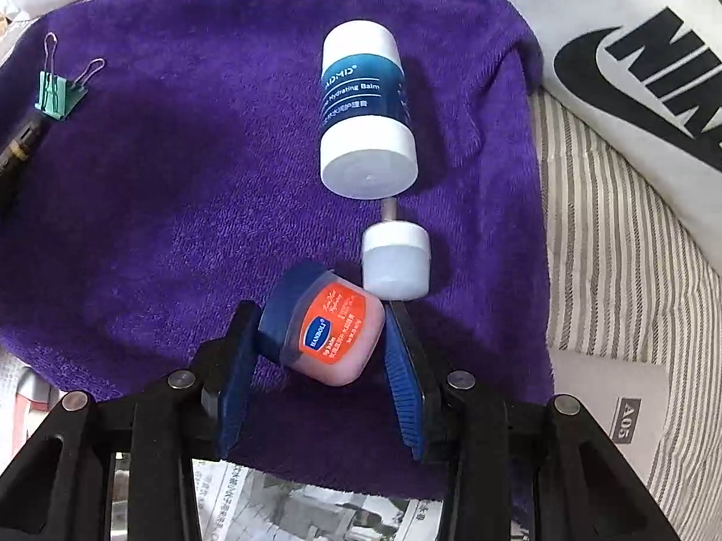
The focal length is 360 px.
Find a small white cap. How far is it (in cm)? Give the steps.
Pixel: (396, 260)
Opposite edges: (361, 259), (430, 262)
Size in pixels = sqrt((430 - 361)^2 + (262 - 259)^2) = 69 px
Actual size ≈ 2.3 cm
Distance = focal length * actual size / size in pixels = 360 * 2.3 / 69 = 12.0 cm
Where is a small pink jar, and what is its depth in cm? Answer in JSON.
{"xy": [329, 331], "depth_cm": 10.4}
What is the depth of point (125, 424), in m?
0.06
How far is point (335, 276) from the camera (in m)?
0.12
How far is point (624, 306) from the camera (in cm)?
12.4
